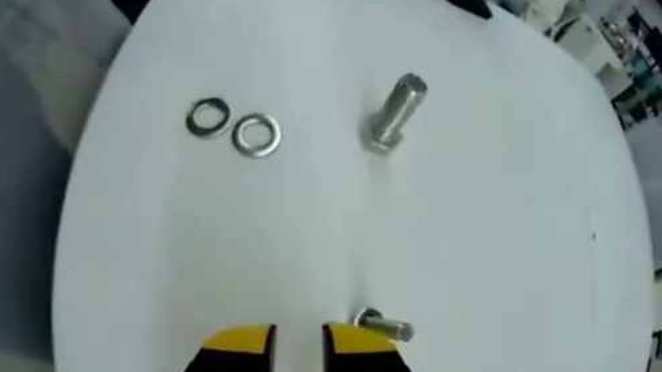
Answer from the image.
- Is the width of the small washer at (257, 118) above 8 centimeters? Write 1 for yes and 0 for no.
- 0
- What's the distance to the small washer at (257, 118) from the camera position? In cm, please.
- 20.0 centimeters
